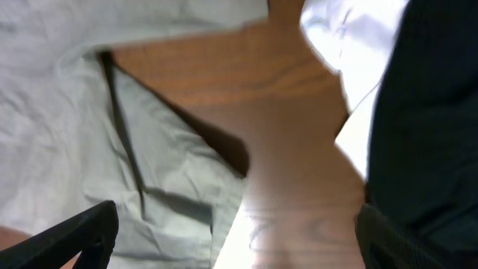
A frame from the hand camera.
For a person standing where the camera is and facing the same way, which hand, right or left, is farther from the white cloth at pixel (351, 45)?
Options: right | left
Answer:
left
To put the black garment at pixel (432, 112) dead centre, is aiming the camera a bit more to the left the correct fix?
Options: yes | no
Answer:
no
